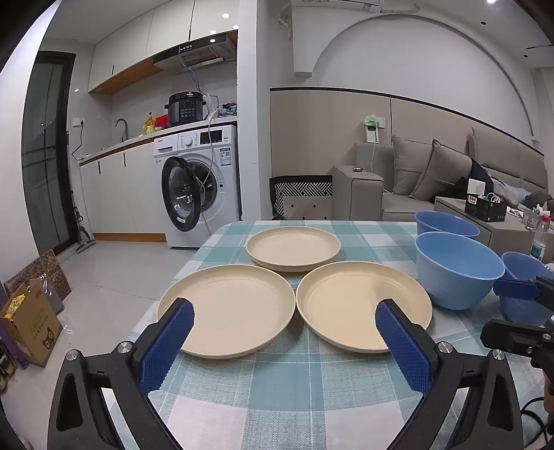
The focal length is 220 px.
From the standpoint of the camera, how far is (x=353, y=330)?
24.1 cm

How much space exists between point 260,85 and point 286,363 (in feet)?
5.08

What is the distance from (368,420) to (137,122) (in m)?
2.73

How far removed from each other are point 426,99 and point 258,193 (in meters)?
1.81

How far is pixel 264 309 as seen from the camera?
299mm

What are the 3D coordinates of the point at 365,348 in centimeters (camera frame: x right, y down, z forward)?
(9.3, 12.9, 19.1)

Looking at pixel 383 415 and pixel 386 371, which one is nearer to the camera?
pixel 383 415

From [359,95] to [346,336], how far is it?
6.325 ft

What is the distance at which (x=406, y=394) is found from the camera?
0.478ft

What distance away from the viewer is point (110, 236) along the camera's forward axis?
5.861 feet

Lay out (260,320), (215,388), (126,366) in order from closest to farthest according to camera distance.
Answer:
1. (126,366)
2. (215,388)
3. (260,320)

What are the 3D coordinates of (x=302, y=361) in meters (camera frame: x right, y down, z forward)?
(0.028, 0.153, 0.213)

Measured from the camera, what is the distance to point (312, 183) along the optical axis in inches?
73.45

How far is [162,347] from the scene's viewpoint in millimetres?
71

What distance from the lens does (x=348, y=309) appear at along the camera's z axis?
28.2 centimetres

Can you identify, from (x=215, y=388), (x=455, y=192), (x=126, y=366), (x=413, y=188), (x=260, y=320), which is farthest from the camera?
(x=413, y=188)

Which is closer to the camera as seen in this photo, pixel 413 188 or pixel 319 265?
pixel 319 265

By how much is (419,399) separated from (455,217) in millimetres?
471

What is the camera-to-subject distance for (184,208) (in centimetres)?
138.9

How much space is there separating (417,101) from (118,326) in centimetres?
272.2

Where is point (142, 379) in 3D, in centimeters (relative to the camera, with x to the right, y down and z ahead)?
(-4.8, 5.2, 5.2)

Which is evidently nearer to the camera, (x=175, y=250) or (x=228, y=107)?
(x=228, y=107)

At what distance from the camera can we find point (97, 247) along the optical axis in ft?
5.46
